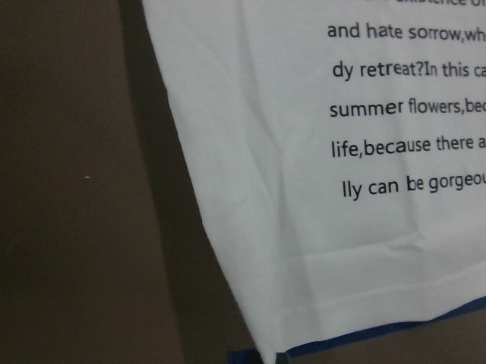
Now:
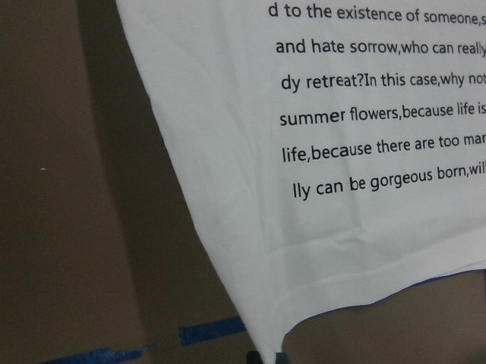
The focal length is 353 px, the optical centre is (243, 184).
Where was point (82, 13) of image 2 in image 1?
out of view
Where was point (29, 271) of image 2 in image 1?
[65, 279]
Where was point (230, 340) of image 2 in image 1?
out of view
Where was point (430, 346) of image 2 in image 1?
out of view
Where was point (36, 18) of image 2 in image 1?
out of view
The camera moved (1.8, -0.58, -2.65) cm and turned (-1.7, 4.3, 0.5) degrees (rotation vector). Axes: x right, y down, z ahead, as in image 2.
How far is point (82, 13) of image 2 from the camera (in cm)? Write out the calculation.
In image 1: out of view, so can't triangulate
Estimated depth ≈ 18.9 cm
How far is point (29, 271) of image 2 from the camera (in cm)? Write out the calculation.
In image 1: (65, 279)
Lens distortion: small
With the camera's turn undone = (65, 279) rotated by (1.7, -4.3, -0.5) degrees = (33, 273)
Disparity in x = 33 − 29 = 4 px, too small to triangulate
Estimated depth ≈ 18.1 cm
